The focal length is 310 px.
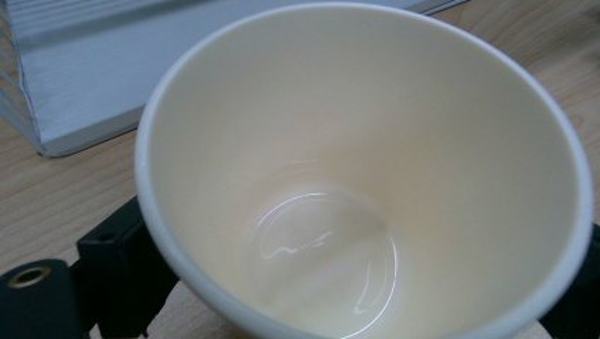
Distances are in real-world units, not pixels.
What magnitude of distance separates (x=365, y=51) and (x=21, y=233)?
0.165 meters

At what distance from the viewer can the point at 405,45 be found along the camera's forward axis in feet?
0.299

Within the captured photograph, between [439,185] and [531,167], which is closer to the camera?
[531,167]

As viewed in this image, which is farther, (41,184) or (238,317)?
(41,184)

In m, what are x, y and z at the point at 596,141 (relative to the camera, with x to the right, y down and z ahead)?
(0.173, -0.016, 0.178)

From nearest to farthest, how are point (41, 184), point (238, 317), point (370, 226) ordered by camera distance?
point (238, 317)
point (370, 226)
point (41, 184)

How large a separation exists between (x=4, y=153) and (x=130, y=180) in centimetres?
7.2

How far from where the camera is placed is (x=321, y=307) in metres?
0.105

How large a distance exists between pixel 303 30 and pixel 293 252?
78 mm

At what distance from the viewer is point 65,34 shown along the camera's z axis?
0.196 metres

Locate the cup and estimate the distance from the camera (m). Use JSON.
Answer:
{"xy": [368, 163], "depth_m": 0.120}

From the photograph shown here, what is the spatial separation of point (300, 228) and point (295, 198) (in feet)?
0.046

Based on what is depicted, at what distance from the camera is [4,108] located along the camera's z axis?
6.99 inches

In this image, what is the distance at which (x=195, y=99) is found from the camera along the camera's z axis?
8.1 centimetres

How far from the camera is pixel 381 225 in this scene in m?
0.127

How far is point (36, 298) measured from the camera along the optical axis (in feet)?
0.175

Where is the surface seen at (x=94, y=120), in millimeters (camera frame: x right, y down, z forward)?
(-106, -25, 156)

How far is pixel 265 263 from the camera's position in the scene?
115 mm
